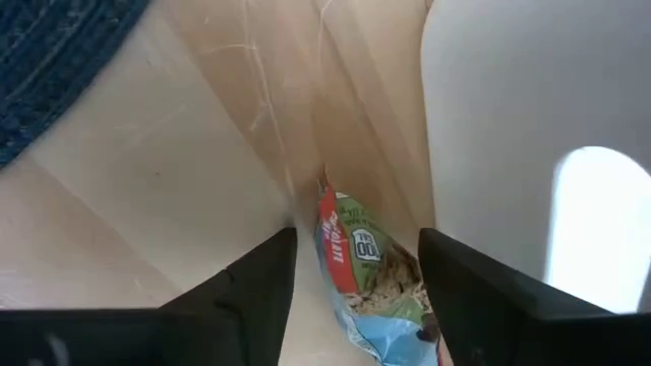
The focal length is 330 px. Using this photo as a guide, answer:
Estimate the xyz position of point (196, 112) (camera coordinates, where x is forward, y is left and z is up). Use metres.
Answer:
(0.092, 0.036, 0.021)

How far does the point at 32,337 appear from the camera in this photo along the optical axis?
1.41 inches

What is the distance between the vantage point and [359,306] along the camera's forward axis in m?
0.104

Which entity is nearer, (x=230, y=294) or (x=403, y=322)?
(x=230, y=294)

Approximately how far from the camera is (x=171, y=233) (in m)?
0.103

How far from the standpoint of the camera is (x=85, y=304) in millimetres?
102

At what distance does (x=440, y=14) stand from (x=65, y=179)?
0.116 metres

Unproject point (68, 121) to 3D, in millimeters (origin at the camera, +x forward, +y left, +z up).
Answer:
(82, 64, 16)

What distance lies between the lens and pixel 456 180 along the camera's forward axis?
12.7 centimetres

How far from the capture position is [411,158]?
0.409 feet

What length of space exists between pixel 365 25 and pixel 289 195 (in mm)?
59

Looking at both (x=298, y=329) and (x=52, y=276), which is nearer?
(x=52, y=276)

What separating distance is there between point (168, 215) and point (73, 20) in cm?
5.4

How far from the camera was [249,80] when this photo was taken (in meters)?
0.094

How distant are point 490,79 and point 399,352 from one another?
0.098 meters

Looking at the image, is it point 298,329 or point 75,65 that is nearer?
point 75,65

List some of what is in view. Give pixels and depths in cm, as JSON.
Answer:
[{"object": "red-green-blue granola bar", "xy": [363, 266], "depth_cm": 10.4}]

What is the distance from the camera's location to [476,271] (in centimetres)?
7.4
